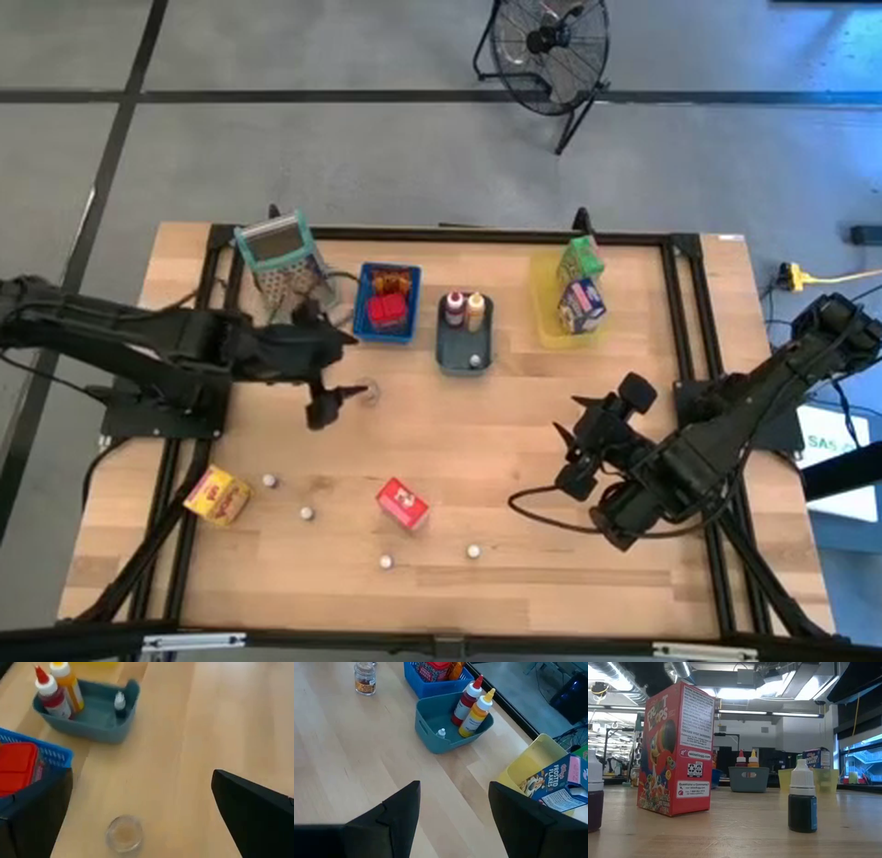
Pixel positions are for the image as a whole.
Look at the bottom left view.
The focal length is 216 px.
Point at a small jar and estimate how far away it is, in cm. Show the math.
Position in the image: (124, 833)
Endpoints: (107, 841), (142, 827)
Apparent span = √((142 - 107)² + (841 - 827)²) = 38 px
Physical span ≈ 4.9 cm
Depth = focal length · physical span / apparent span = 216 · 4.9 / 38 = 27.9 cm
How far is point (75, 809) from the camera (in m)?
0.30
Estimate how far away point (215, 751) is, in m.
0.33
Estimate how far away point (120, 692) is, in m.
0.36
